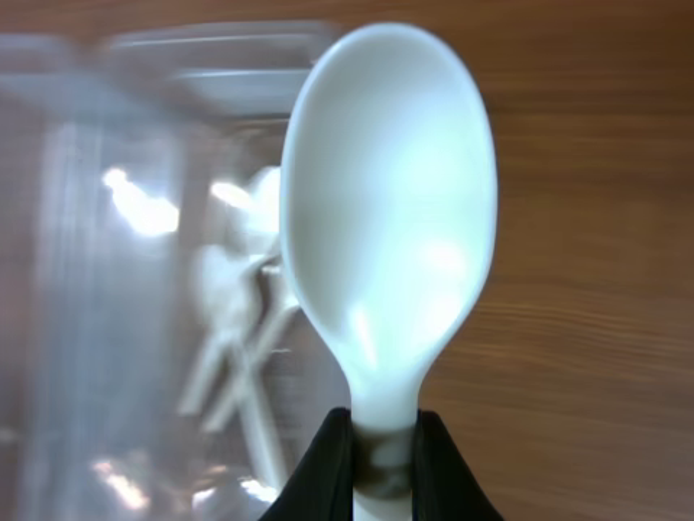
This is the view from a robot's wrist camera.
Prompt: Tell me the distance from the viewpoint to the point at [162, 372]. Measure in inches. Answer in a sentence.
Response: In this image, the depth of the point at [162, 372] is roughly 13.2 inches.

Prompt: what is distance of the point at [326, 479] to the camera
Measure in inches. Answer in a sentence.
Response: Looking through the camera, the point at [326, 479] is about 2.6 inches away.

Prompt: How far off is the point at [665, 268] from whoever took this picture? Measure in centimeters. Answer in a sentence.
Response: The camera is separated from the point at [665, 268] by 24.3 centimeters.

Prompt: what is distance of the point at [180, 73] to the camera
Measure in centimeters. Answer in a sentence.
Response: The depth of the point at [180, 73] is 33.9 centimeters.

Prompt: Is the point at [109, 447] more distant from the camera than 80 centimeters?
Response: No.

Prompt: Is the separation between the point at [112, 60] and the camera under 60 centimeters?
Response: Yes.

